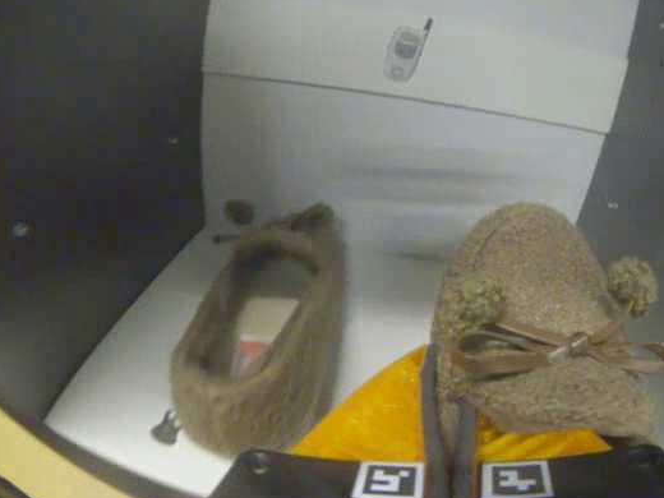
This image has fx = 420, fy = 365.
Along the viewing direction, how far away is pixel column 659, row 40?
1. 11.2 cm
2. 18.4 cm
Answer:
2
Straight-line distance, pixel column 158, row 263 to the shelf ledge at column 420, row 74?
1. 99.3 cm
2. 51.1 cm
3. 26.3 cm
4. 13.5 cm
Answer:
3
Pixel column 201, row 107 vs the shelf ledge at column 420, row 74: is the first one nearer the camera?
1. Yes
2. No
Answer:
2
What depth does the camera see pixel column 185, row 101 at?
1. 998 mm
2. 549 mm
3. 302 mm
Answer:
3
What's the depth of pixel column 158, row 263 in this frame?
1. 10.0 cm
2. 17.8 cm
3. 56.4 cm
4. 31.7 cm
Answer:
4
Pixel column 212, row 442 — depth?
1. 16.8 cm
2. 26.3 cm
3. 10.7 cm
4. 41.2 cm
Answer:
1
